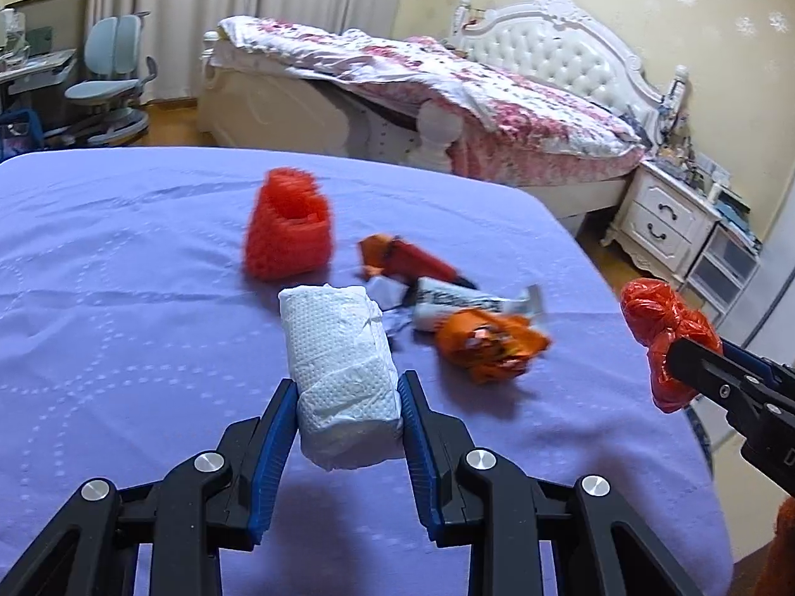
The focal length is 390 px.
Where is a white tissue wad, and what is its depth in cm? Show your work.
Location: (343, 371)
Edge pixels: (295, 382), (394, 367)
Span in pixels = sqrt((394 - 295)^2 + (382 - 367)^2) = 100 px
True span ≈ 3.0 cm
Distance from the camera = focal length * true span / span in pixels = 390 * 3.0 / 100 = 11.7 cm
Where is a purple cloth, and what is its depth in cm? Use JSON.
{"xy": [73, 325], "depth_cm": 20.1}
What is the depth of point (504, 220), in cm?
39.6
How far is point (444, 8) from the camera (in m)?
2.619
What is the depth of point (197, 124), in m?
2.128
